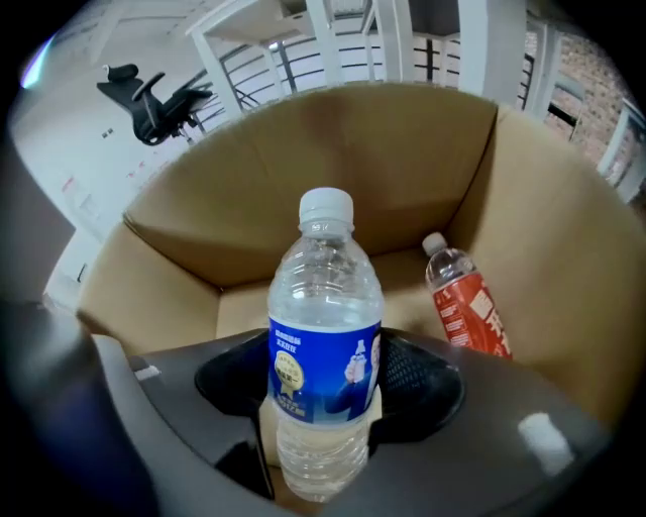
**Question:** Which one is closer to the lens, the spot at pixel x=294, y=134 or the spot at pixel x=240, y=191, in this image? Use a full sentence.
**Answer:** Between the spot at pixel x=294, y=134 and the spot at pixel x=240, y=191, the one more in the foreground is the spot at pixel x=294, y=134.

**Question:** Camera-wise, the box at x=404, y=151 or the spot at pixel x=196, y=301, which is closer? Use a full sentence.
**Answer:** In the depth comparison of the box at x=404, y=151 and the spot at pixel x=196, y=301, the closer one is the box at x=404, y=151.

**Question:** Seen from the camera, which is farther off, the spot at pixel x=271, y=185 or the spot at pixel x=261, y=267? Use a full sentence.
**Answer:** Of the spot at pixel x=271, y=185 and the spot at pixel x=261, y=267, the one farther from the camera is the spot at pixel x=261, y=267.

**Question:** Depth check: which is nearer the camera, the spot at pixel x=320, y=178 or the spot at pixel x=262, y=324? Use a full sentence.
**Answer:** The nearer to the camera, of the spot at pixel x=320, y=178 and the spot at pixel x=262, y=324, is the spot at pixel x=320, y=178.

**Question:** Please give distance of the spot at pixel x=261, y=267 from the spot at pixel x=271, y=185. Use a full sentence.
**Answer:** The direct distance between the spot at pixel x=261, y=267 and the spot at pixel x=271, y=185 works out to 12.9 cm.

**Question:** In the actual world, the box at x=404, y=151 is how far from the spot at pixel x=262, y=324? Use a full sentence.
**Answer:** The actual distance between the box at x=404, y=151 and the spot at pixel x=262, y=324 is close to 26.3 cm.

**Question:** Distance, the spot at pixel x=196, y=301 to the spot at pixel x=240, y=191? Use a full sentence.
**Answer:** The real-world distance between the spot at pixel x=196, y=301 and the spot at pixel x=240, y=191 is approximately 20.4 cm.

